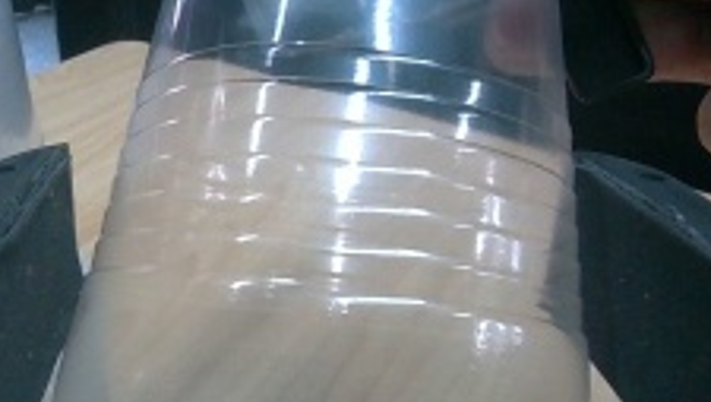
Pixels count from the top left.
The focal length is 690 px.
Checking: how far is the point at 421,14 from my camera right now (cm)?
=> 8.3 cm
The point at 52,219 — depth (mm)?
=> 86 mm
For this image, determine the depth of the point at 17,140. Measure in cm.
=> 13.6 cm
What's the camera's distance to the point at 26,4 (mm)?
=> 1988 mm
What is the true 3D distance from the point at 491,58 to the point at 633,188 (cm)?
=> 2.5 cm
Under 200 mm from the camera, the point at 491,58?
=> yes
